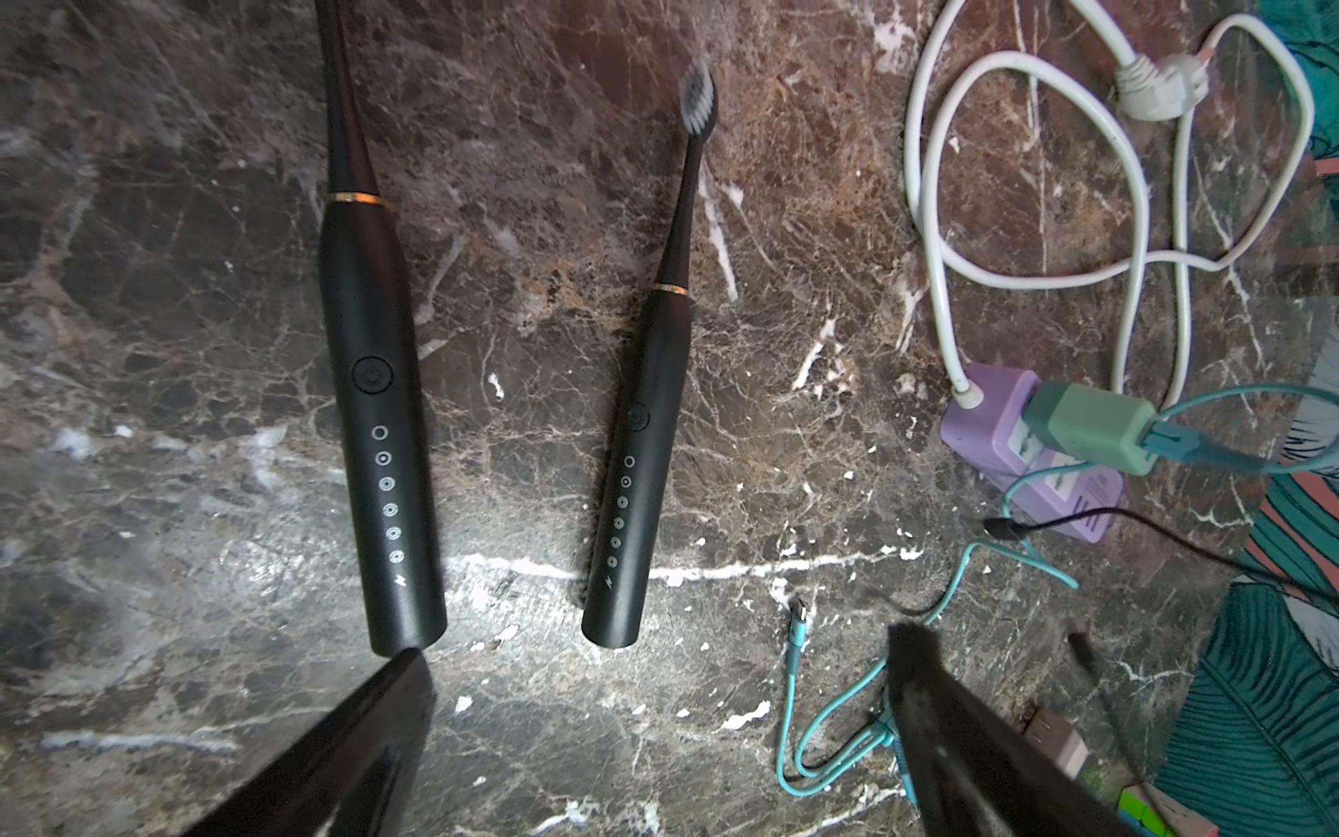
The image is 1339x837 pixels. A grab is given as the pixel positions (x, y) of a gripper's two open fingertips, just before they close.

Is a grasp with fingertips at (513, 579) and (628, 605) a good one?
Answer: No

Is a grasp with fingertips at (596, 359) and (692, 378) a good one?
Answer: Yes

